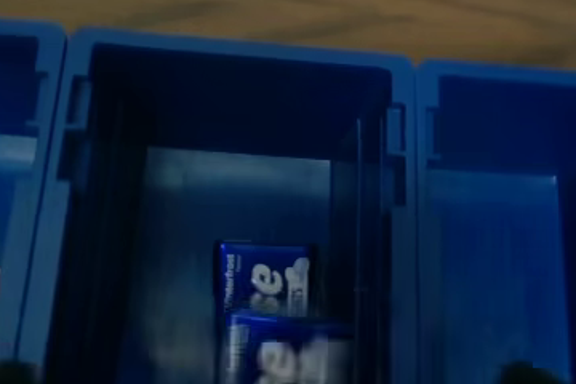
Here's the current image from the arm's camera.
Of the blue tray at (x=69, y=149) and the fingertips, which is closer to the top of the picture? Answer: The blue tray at (x=69, y=149) is closer to the top edge than the fingertips.
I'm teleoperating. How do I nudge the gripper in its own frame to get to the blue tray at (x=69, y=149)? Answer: 0.057 meters to the left, 0.018 meters up and 0.059 meters forward, gripper frame.
